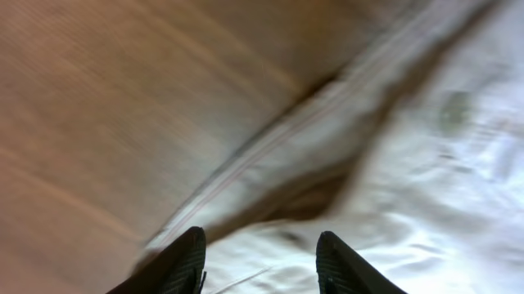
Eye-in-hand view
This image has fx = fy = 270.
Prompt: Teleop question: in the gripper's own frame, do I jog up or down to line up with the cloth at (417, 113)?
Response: Up.

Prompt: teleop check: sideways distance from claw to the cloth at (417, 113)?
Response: 0.074 m to the right.

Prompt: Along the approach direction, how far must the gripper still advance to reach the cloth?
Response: Approx. 0.049 m.

